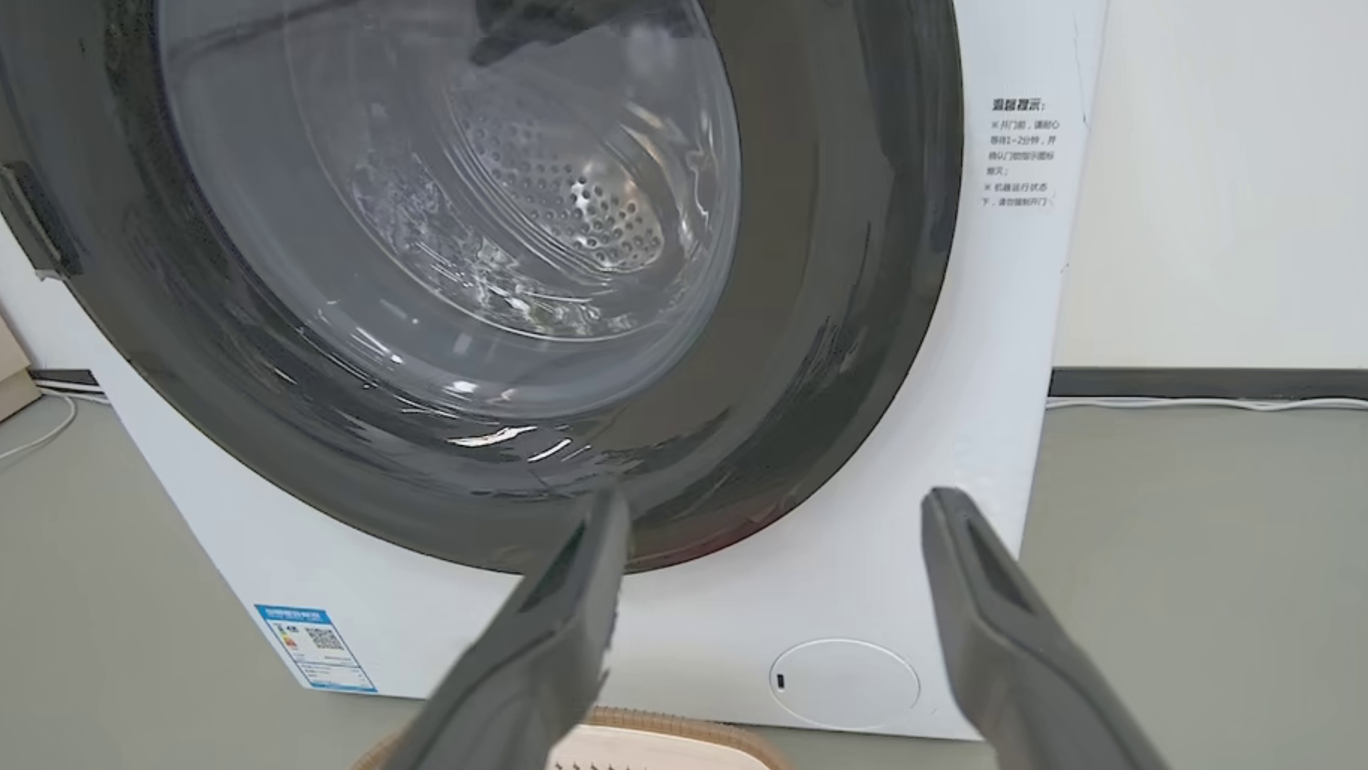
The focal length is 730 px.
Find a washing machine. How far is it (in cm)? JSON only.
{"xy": [533, 165], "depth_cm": 40.4}
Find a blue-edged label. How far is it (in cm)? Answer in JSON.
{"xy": [301, 626], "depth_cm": 62.0}
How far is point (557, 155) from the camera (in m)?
0.399
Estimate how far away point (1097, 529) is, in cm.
81.7
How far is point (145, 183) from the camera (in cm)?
38.8
